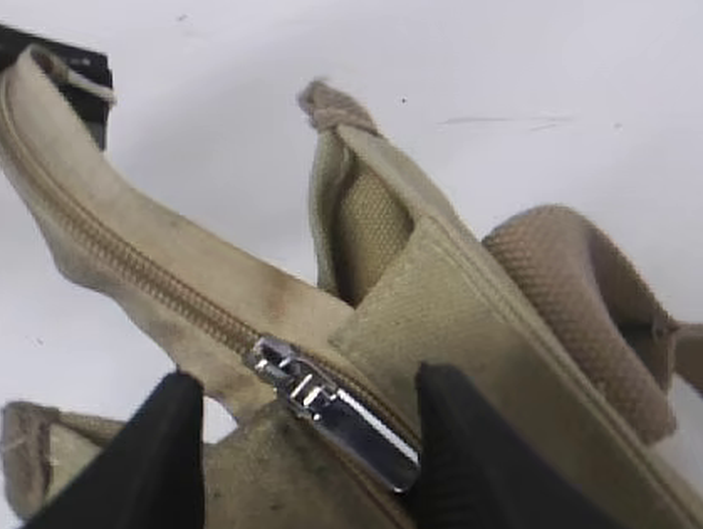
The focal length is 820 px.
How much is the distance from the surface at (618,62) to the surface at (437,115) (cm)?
I get 7.3 cm.
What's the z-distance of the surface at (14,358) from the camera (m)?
Around 0.390 m.
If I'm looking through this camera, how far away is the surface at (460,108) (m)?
Maybe 0.348 m.
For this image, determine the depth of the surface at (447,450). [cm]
Roughly 9.7 cm.
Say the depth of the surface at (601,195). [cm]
Maybe 32.8 cm.
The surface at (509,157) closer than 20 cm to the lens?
No.
